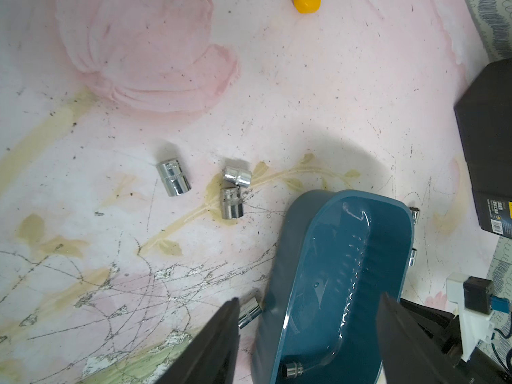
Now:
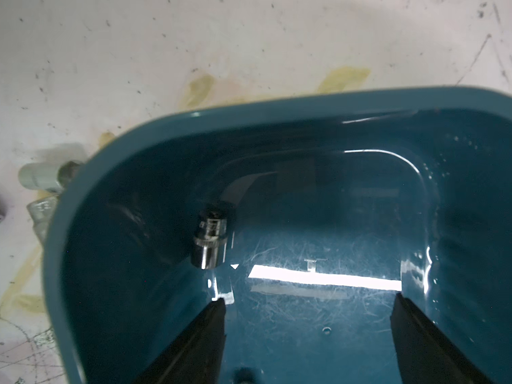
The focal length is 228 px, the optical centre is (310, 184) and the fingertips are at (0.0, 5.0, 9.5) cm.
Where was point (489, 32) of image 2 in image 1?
[392, 175]
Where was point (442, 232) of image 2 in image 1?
[367, 243]
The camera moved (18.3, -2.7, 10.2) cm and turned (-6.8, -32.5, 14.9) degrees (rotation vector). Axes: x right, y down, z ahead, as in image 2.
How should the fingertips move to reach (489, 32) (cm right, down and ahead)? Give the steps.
Same point in image 1: (392, 175)
Lens distortion: small
Without the rotation = (392, 175) rotated by (6.8, 32.5, -14.9) degrees = (594, 79)
Disparity in x = 594 - 489 = 105 px
Pixels from centre = 594 - 310 = 284 px
Depth = (focal length × move right - pixels from centre × move ahead) / disparity = (228 × 18.3 - 284 × 10.2) / 105 = (4172.4 - 2896.8) / 105 = 1275.6 / 105 = 12.1 cm
Right of the camera ≈ 9.5 cm
Down from the camera ≈ -7.5 cm
Offset = (right, down, depth) - fingertips = (9.5, -7.5, 12.1) - (0.0, 5.0, 9.5) = (9.5, -12.5, 2.6) cm
Between the fingers? no
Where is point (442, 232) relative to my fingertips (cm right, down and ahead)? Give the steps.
Same point in image 1: (367, 243)
Lens distortion: small
Without the rotation = (367, 243) rotated by (6.8, 32.5, -14.9) degrees = (563, 188)
Disparity in x = 563 - 442 = 121 px
Pixels from centre = 563 - 310 = 253 px
Depth = (focal length × move right - pixels from centre × move ahead) / disparity = (228 × 18.3 - 253 × 10.2) / 121 = (4172.4 - 2580.6) / 121 = 1591.8 / 121 = 13.2 cm
Right of the camera ≈ 7.7 cm
Down from the camera ≈ 2.6 cm
Offset = (right, down, depth) - fingertips = (7.7, 2.6, 13.2) - (0.0, 5.0, 9.5) = (7.7, -2.4, 3.7) cm
Between the fingers? no
